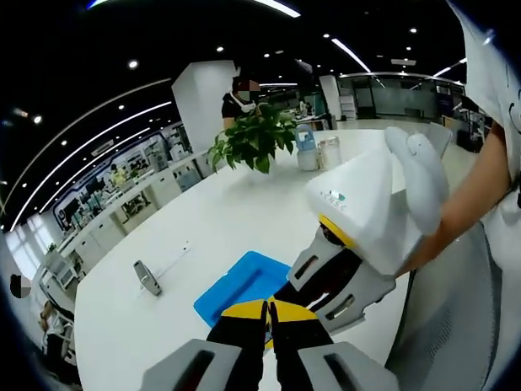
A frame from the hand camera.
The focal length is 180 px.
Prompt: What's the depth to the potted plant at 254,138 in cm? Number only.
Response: 61.9

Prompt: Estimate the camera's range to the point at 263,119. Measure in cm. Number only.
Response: 66.4

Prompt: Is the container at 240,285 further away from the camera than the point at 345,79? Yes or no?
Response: No

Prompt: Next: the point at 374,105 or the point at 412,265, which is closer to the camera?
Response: point at 412,265

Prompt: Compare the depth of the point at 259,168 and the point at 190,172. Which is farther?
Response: point at 190,172

